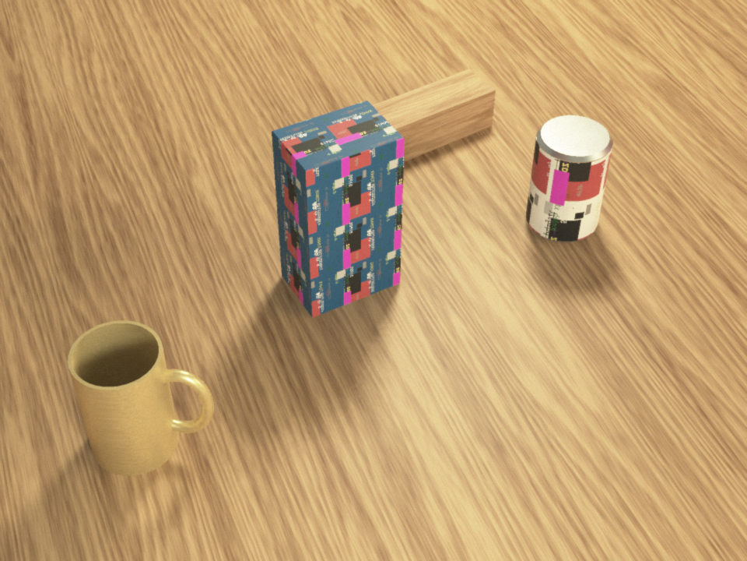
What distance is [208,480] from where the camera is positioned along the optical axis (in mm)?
913

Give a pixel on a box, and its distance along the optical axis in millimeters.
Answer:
[339,206], 971 millimeters

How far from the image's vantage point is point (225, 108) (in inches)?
50.80

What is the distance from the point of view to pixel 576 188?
1071mm

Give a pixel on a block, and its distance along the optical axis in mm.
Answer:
(440, 112), 1206 mm

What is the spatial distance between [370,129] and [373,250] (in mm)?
121

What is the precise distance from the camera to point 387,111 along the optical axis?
120.5 centimetres

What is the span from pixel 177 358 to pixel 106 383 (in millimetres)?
94

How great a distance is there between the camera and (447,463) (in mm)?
926

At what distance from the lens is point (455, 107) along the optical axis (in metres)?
1.214

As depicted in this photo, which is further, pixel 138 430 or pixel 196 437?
pixel 196 437

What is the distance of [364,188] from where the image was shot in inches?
38.32

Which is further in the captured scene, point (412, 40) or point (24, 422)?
point (412, 40)

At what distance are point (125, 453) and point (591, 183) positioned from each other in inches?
19.88

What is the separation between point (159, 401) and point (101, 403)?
0.047 m

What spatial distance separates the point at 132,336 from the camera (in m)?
0.900

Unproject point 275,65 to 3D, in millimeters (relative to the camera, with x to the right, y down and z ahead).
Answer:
(-121, -264, 1357)

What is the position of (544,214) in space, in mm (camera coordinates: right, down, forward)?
(171, -66, 1107)
